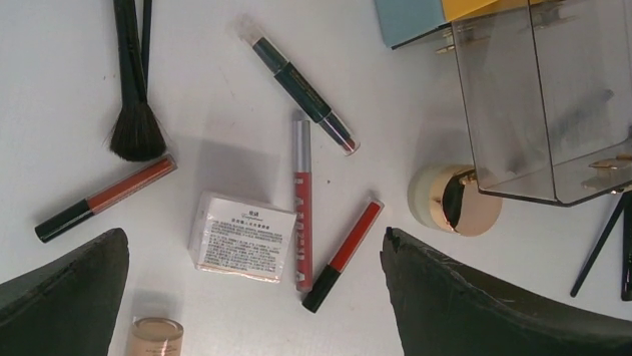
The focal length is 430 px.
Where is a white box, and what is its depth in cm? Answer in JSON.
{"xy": [244, 237], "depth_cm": 27.5}
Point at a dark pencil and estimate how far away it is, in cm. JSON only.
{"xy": [302, 94], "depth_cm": 32.2}
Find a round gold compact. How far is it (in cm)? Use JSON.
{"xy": [445, 200], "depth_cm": 32.5}
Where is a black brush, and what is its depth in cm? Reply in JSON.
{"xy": [130, 94], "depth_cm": 29.6}
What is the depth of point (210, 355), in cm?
33.2
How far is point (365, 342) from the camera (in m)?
0.364
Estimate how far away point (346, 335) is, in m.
0.359
